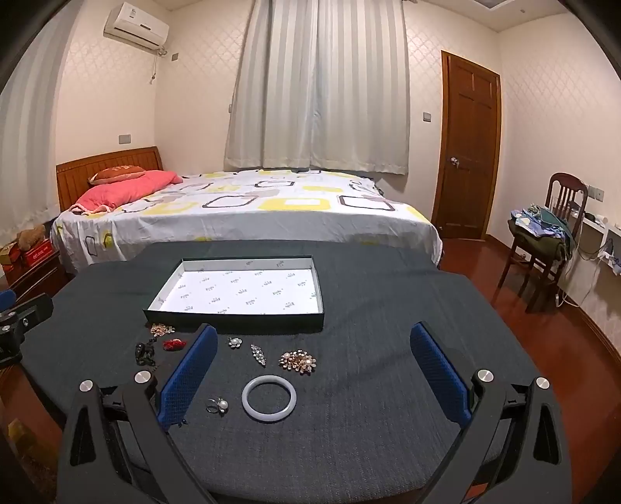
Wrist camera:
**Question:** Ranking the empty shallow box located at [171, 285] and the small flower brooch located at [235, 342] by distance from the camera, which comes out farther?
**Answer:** The empty shallow box is more distant.

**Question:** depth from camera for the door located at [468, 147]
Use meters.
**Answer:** It's roughly 1.850 meters from the lens.

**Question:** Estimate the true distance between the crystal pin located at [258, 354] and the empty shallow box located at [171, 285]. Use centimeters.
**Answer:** They're about 28.9 centimeters apart.

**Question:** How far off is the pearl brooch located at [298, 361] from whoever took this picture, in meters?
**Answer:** 0.314 meters, roughly.

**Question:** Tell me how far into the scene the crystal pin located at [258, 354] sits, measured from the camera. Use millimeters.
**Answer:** Estimated at 323 millimeters.

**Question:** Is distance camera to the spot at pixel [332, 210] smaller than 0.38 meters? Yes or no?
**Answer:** no

